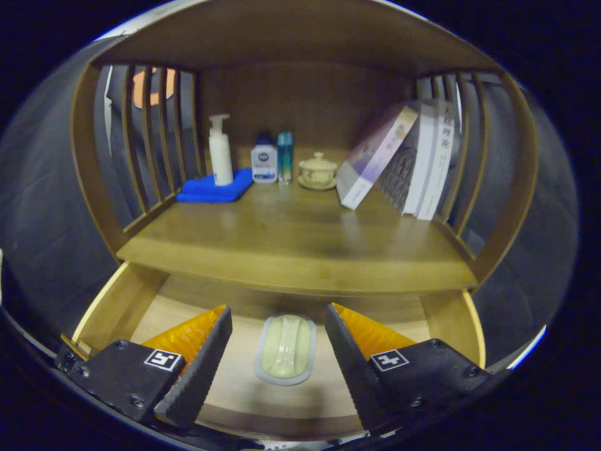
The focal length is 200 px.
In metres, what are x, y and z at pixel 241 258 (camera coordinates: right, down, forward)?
(-0.069, 0.045, 0.228)

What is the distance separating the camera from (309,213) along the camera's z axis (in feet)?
1.101

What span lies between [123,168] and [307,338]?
1124 millimetres

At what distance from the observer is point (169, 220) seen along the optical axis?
0.298 meters

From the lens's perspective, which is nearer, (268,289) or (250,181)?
(268,289)

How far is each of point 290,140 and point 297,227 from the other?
229 mm

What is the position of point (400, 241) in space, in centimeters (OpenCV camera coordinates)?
(14.9, 2.6, 27.1)

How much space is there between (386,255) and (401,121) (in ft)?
0.794

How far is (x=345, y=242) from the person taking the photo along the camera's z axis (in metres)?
0.267

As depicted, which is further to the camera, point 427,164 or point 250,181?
point 250,181

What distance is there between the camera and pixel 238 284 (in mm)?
196

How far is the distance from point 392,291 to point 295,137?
0.403m

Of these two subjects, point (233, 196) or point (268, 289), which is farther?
point (233, 196)

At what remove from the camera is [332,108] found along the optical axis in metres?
0.373

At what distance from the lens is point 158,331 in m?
0.213

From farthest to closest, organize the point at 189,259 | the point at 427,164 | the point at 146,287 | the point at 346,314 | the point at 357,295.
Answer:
the point at 427,164 → the point at 146,287 → the point at 189,259 → the point at 357,295 → the point at 346,314

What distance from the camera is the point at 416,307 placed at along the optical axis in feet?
0.946

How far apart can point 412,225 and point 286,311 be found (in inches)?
10.52

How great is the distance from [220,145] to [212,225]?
0.682 feet

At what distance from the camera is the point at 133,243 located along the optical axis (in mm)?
230

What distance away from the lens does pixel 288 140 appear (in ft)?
1.272

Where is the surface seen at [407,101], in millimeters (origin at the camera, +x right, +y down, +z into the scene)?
(208, -263, 260)

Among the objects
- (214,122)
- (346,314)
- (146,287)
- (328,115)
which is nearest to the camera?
(346,314)
